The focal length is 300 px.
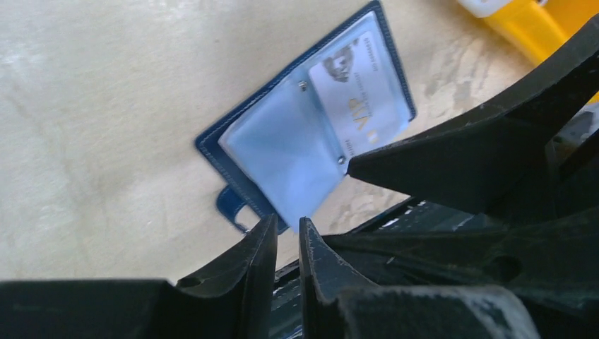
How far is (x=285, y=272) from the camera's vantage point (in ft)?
0.88

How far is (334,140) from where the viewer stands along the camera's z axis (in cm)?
23.0

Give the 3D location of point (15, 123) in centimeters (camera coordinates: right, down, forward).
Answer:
(-14.0, -2.4, 14.5)

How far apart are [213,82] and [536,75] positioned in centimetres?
16.0

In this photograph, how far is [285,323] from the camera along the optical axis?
0.29 m

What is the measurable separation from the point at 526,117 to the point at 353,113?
12.3 cm

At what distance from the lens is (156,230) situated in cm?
19.8

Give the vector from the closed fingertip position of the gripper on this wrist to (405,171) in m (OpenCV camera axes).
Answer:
(0.061, -0.024, 0.011)

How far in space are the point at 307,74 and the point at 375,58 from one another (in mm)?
56

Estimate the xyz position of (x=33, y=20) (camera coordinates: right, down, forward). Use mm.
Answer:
(-122, -68, 136)

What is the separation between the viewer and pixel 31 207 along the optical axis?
0.528ft

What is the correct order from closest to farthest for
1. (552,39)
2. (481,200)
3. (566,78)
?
1. (566,78)
2. (481,200)
3. (552,39)

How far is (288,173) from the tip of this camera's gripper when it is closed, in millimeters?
76

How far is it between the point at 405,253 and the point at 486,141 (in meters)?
0.07

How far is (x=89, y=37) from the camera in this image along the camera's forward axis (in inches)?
5.77

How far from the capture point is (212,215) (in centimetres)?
21.4

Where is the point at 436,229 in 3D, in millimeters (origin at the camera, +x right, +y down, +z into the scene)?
(151, 65, 347)

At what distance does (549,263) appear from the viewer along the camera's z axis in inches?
2.92

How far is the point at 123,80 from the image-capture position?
0.16m

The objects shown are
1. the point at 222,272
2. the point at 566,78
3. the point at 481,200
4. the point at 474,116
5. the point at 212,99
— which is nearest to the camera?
the point at 222,272

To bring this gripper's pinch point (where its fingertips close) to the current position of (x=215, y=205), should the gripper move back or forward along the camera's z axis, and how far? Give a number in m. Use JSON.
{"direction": "forward", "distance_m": 0.063}

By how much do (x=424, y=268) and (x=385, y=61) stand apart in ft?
0.57

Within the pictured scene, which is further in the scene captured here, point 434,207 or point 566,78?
point 434,207

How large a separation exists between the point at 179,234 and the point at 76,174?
7.2 cm

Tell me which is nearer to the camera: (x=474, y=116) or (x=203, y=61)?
(x=474, y=116)

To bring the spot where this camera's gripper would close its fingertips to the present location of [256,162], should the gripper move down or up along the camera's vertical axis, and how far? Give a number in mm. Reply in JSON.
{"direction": "up", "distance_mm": 31}
